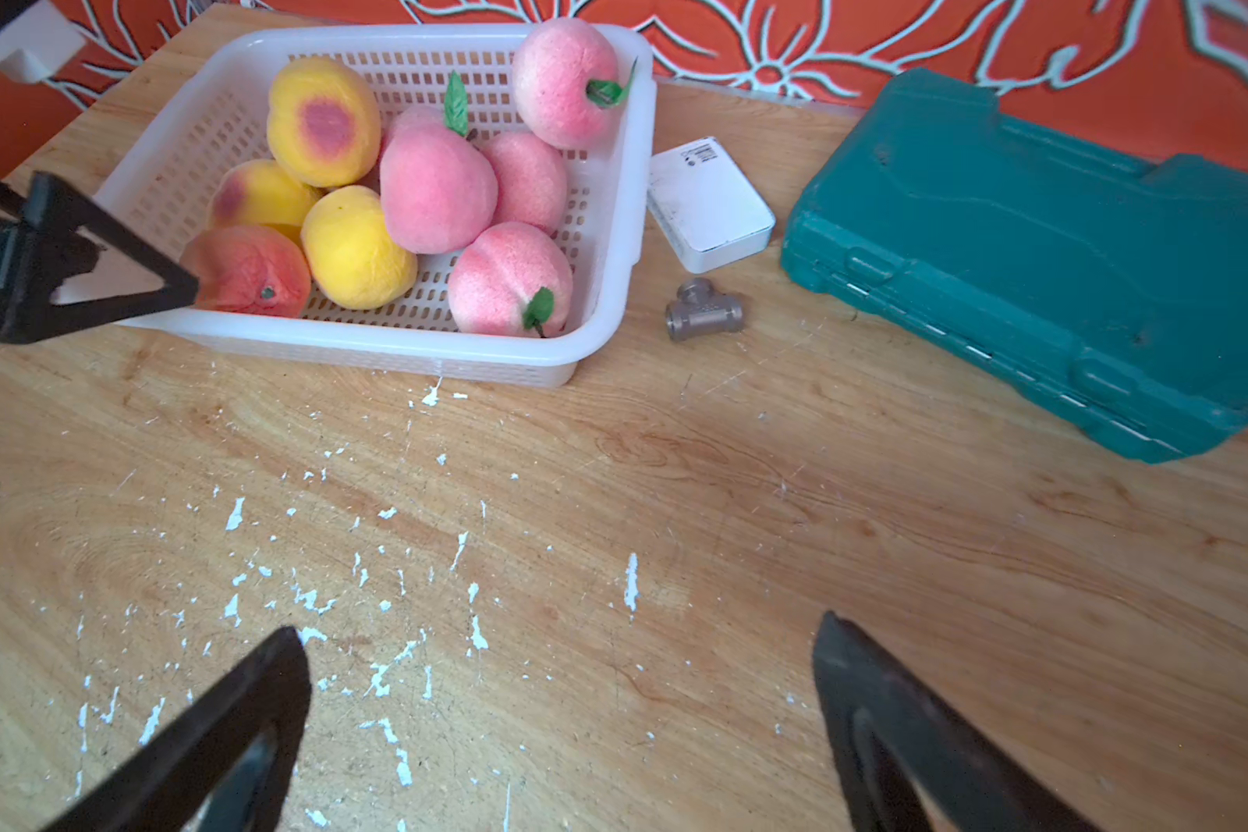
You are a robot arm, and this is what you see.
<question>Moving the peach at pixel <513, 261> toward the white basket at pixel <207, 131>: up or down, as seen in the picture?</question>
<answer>up</answer>
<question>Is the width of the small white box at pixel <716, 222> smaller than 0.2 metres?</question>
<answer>yes</answer>
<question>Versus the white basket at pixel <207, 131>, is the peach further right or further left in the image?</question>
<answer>right</answer>
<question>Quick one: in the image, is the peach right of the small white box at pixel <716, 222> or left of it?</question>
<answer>left</answer>
